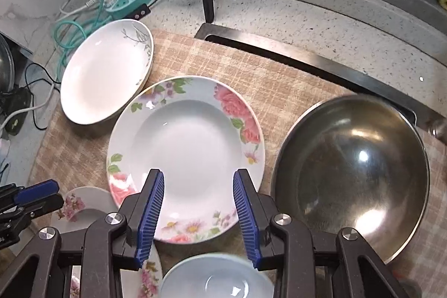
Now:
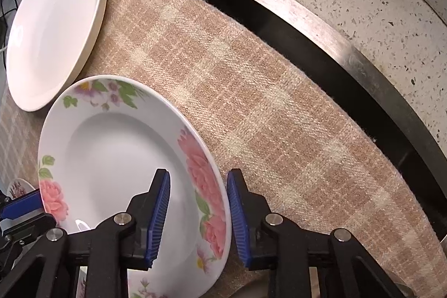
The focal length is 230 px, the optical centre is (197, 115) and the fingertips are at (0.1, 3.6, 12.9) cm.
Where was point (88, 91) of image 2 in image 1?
[151, 95]
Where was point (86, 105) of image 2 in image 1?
[149, 106]
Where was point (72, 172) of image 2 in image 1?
[136, 163]
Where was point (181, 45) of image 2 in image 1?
[205, 64]
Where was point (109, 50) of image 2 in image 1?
[157, 77]
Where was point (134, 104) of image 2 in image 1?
[184, 90]
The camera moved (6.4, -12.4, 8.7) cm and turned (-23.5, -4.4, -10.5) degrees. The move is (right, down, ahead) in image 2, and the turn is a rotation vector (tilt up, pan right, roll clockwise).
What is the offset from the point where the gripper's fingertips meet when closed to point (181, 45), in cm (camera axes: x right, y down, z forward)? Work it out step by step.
Match in image 1: (205, 64)
Lens distortion: small
Without the rotation = (205, 64) rotated by (23.5, 4.4, 10.5) degrees = (248, -48)
Parallax in y = -48 - 45 = -93 px
Pixels from centre = -48 - 115 = -163 px
Depth = (focal length * move down - pixels from centre * move ahead) / parallax = (230 * (-12.4) - (-163) * 8.7) / (-93) = (-2852 - (-1418.1)) / (-93) = -1433.9 / (-93) = 15.4 cm
Right of the camera ~ -1.1 cm
Down from the camera ~ -4.9 cm
From the fingertips = (right, down, depth) - fingertips = (-1.1, -4.9, 15.4) - (0.1, 3.6, 12.9) = (-1.2, -8.5, 2.5) cm
Between the fingers? no
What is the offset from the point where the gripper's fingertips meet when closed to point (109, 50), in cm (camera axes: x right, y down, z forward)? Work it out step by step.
Match in image 1: (157, 77)
Lens distortion: significant, but it mostly cancels in the depth
Without the rotation = (157, 77) rotated by (23.5, 4.4, 10.5) degrees = (188, -39)
Parallax in y = -39 - 50 = -89 px
Pixels from centre = -39 - 115 = -154 px
Depth = (focal length * move down - pixels from centre * move ahead) / parallax = (230 * (-12.4) - (-154) * 8.7) / (-89) = (-2852 - (-1339.8)) / (-89) = -1512.2 / (-89) = 17.0 cm
Right of the camera ~ -7.1 cm
Down from the camera ~ -5.3 cm
From the fingertips = (right, down, depth) - fingertips = (-7.1, -5.3, 17.0) - (0.1, 3.6, 12.9) = (-7.2, -8.9, 4.1) cm
Between the fingers? no
